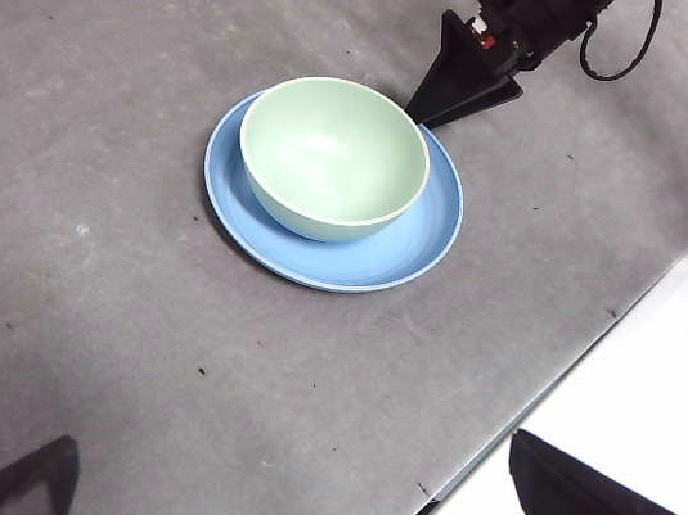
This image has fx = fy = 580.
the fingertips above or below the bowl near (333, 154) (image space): Below.
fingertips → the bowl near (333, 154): 39.3 centimeters.
